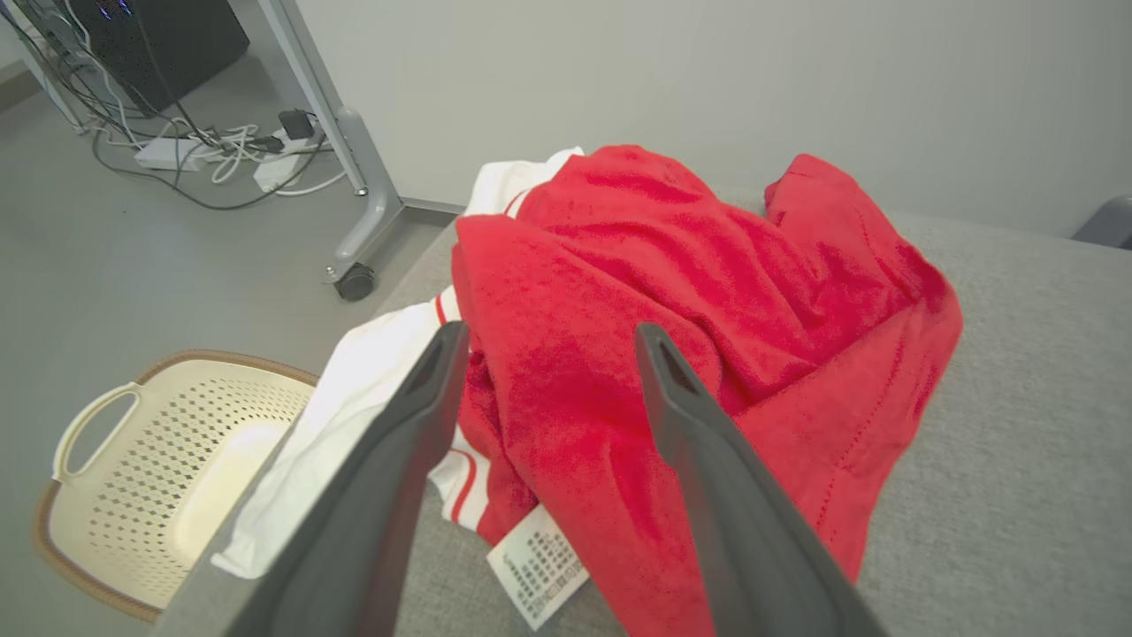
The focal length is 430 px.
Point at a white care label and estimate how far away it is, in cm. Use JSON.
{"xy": [539, 565], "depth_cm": 13.7}
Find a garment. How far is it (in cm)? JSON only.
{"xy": [689, 283], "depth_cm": 17.2}
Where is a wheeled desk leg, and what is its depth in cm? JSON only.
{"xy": [357, 186], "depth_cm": 83.0}
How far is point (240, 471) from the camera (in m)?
0.534
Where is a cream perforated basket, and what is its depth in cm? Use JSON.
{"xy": [106, 495], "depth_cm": 45.0}
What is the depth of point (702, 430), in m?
0.073
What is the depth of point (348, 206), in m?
0.900
